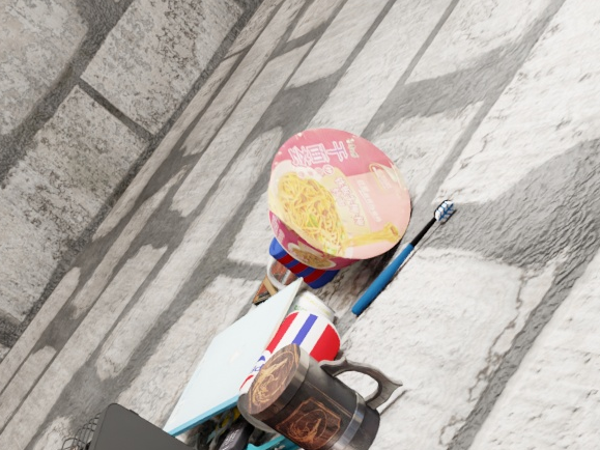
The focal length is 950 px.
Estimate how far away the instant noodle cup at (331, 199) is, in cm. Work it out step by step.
Edges: (267, 201), (412, 201)
Real span ≈ 17.6 cm
Span in pixels = 412 - 267 = 145 px
Distance = focal length × real span / span in pixels = 950 × 17.6 / 145 = 115.3 cm
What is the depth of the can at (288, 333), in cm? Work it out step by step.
Edges: (324, 316), (253, 426)
Real span ≈ 14.4 cm
Span in pixels = √((324 - 253)² + (426 - 316)²) = 131 px
Distance = focal length × real span / span in pixels = 950 × 14.4 / 131 = 104.4 cm
